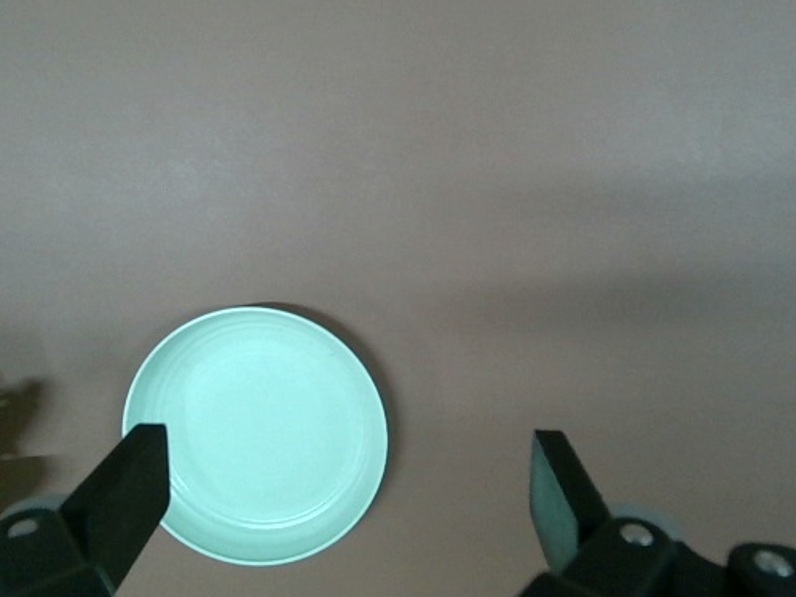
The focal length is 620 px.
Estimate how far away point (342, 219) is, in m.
0.47
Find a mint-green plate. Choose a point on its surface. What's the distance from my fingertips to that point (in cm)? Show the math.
Where the fingertips would meet: at (350, 464), depth ≈ 16.4 cm
Mint-green plate: at (268, 407), depth ≈ 47.8 cm
Ahead = object depth - fingertip depth = 47.8 - 16.4 = 31.4 cm
Right of the fingertips ≈ -8.3 cm
Down from the fingertips ≈ 7.5 cm
Straight-line distance = sqrt(ahead^2 + right^2 + down^2) = sqrt(31.4^2 + (-8.3)^2 + 7.5^2) = 33.3 cm
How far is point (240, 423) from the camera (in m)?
0.48
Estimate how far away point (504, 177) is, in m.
0.46
